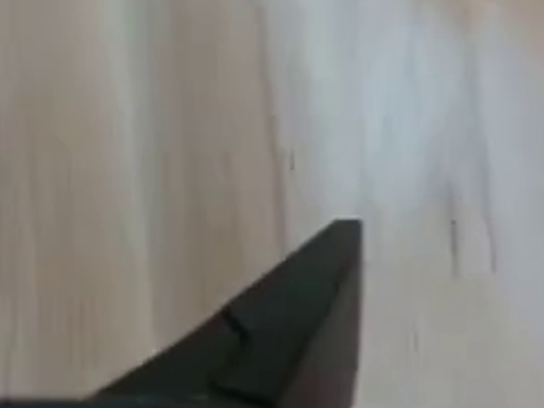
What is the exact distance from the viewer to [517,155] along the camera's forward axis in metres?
0.191

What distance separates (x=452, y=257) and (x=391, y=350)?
0.028 meters

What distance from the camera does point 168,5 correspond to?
18.6 centimetres

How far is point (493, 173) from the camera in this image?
19.2cm

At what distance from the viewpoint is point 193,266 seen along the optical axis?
188 millimetres

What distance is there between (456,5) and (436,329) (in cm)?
8.5

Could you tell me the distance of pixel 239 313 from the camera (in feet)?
0.258

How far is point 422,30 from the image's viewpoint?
188mm

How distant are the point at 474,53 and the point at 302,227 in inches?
2.54

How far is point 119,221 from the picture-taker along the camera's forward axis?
0.188 m

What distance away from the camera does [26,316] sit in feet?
0.615

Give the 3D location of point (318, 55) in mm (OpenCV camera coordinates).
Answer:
(12, -38, 188)

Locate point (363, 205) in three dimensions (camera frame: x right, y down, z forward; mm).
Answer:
(24, 0, 189)

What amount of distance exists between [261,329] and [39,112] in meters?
0.129

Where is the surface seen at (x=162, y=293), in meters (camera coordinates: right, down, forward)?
(-0.025, 0.021, 0.188)

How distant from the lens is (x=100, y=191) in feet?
0.614

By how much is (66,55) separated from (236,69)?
40 mm

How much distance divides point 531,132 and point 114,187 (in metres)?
0.108
